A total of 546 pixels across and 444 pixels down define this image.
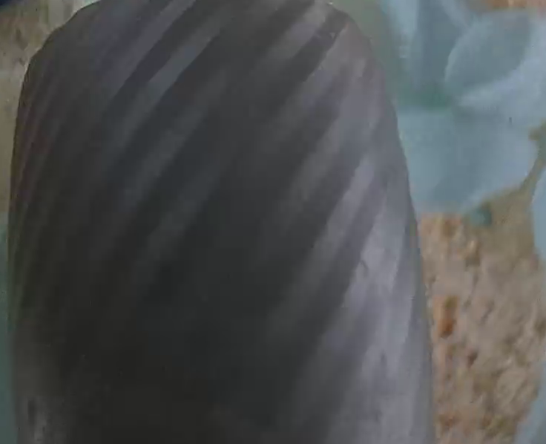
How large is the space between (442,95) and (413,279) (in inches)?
5.36

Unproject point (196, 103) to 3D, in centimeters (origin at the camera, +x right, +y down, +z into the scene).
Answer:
(-0.9, -1.5, 5.7)

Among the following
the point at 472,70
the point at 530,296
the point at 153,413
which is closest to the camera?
the point at 153,413

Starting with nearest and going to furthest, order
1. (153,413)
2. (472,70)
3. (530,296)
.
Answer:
(153,413) → (530,296) → (472,70)

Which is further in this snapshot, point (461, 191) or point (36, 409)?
point (461, 191)

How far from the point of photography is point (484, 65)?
179mm

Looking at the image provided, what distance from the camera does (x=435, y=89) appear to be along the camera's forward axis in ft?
0.579

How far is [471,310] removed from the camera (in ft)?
0.504

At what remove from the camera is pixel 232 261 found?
5.2 centimetres

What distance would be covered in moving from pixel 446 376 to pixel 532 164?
0.304 feet

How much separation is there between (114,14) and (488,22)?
188mm

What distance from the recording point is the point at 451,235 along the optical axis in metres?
0.161

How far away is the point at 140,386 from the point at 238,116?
35 mm

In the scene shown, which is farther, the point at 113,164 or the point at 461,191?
the point at 461,191

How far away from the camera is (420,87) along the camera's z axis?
177 mm

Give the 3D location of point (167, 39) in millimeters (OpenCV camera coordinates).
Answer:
(-14, -26, 59)

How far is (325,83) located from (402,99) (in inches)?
4.95

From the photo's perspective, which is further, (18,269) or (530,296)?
(530,296)

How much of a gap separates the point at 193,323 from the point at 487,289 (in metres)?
0.138

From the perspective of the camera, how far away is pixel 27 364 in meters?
0.056

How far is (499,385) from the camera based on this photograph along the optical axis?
145mm

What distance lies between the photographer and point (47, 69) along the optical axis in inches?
2.63

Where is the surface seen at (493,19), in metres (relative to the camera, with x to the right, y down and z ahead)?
(0.105, -0.103, 0.187)
